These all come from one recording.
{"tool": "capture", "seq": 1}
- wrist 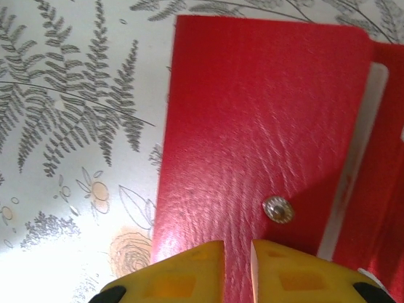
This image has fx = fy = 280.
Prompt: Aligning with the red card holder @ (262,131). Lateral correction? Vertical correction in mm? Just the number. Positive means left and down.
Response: (-8, -37)

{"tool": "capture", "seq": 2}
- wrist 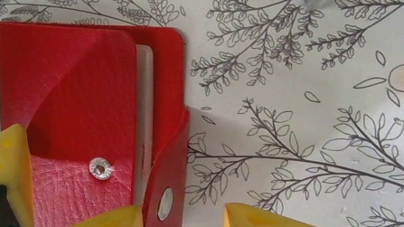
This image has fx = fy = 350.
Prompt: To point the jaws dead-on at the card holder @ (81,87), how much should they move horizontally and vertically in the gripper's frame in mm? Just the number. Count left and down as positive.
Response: (38, -14)

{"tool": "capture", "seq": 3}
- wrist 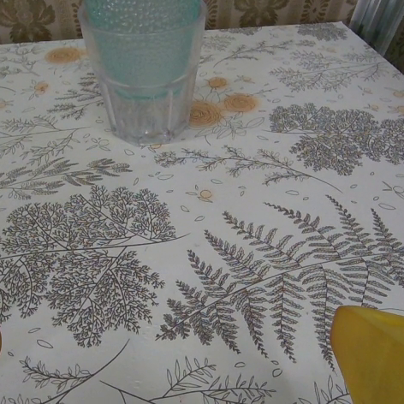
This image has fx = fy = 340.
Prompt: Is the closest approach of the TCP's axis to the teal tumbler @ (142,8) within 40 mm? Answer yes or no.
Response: no

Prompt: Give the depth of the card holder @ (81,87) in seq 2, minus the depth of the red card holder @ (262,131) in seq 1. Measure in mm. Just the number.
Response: 43

